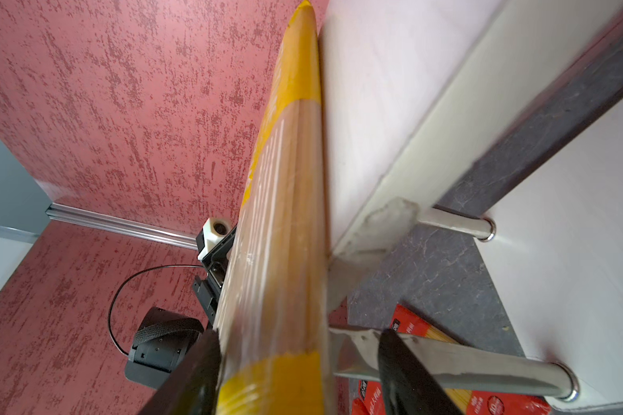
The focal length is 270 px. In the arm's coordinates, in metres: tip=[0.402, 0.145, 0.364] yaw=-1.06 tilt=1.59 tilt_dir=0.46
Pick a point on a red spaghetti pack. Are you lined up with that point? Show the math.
Red spaghetti pack: at (505, 414)
Where the gripper would land if it went straight down: right of the picture
Gap right in the picture ≈ -0.190 m
Gap up in the picture ≈ 0.124 m
Picture right, in the arm's axes = (cos(yaw), sin(yaw)) = (cos(-1.06), sin(-1.06)) = (0.489, -0.872)
Picture up, in the arm's axes = (-sin(yaw), cos(yaw)) = (0.872, 0.489)
Move = gap right × picture right + gap up × picture up = -0.190 × (0.489, -0.872) + 0.124 × (0.872, 0.489) = (0.015, 0.226) m
Goal = tip + move = (0.402, 0.145) + (0.015, 0.226) = (0.417, 0.371) m
Length of the move = √(0.015² + 0.226²) = 0.226 m
Lined up (within 0.02 m)? 0.226 ≥ 0.02, so no
